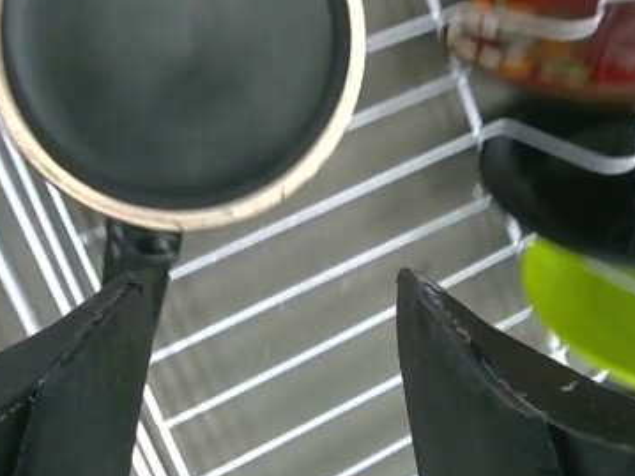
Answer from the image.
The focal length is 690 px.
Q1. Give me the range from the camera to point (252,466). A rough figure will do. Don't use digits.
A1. three hundred twenty-eight millimetres

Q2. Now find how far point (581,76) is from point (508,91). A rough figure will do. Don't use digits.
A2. eighty-nine millimetres

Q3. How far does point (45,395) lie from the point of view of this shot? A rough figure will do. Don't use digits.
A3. eighty-three millimetres

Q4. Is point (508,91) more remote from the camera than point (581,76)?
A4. yes

